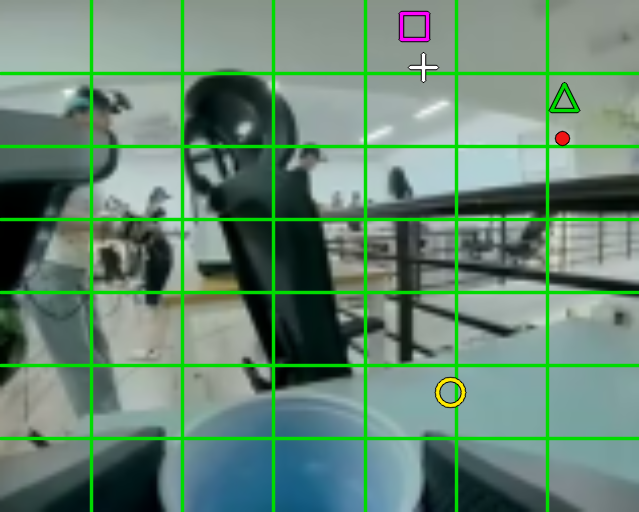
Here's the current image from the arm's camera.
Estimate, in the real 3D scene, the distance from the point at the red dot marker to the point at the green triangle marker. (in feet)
2.2 feet.

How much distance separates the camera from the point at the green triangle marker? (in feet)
12.5 feet.

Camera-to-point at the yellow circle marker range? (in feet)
1.2 feet.

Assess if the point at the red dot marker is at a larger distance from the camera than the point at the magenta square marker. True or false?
True.

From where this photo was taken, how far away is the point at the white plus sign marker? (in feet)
10.2 feet.

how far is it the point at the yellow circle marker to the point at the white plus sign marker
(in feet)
11.4 feet.

